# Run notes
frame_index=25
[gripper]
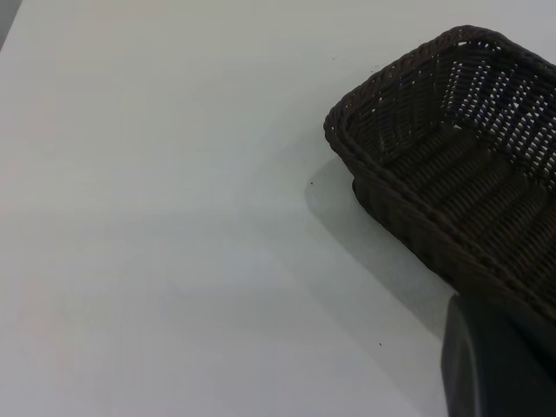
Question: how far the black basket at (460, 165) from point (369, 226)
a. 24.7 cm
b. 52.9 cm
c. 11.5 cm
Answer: c. 11.5 cm

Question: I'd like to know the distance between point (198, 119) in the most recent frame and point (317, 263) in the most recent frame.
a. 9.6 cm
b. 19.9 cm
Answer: b. 19.9 cm

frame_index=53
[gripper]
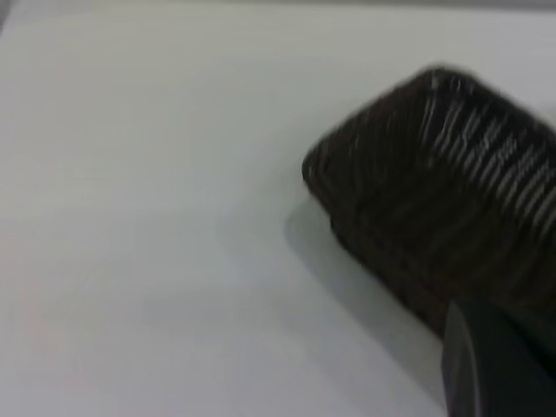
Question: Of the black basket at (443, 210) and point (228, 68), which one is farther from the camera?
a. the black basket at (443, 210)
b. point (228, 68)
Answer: b. point (228, 68)

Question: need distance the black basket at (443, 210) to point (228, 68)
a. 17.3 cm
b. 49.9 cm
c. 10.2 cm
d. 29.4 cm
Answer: d. 29.4 cm

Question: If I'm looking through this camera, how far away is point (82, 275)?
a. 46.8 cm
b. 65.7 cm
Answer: a. 46.8 cm

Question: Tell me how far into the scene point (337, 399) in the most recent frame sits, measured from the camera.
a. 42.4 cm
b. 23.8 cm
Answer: a. 42.4 cm

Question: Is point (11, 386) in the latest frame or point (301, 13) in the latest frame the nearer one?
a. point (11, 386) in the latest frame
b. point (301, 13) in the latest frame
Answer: a. point (11, 386) in the latest frame

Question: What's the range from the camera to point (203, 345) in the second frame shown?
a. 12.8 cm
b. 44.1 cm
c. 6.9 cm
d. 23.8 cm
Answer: b. 44.1 cm

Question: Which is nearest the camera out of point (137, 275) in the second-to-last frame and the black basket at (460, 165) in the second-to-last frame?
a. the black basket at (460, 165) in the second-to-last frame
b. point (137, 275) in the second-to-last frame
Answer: b. point (137, 275) in the second-to-last frame

